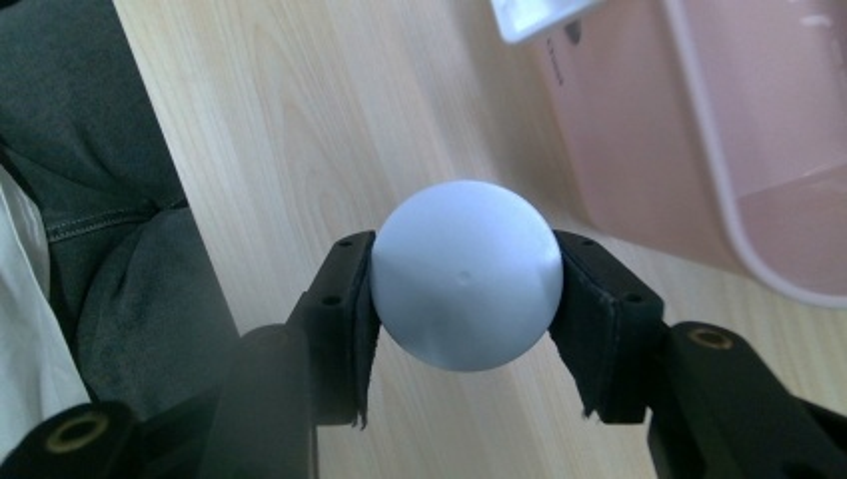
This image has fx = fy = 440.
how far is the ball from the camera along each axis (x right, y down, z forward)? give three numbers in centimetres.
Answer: (0.7, 0.9, 7.8)
